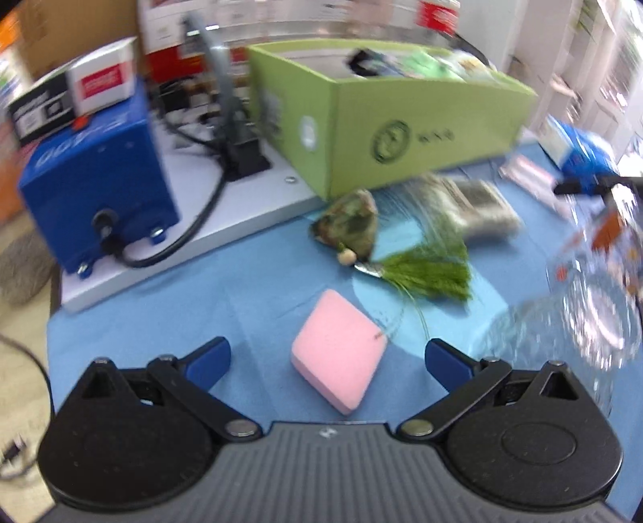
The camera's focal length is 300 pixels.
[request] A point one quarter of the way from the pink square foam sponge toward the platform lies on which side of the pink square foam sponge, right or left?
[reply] Left
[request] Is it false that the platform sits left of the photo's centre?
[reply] No
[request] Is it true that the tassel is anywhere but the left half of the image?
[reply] Yes
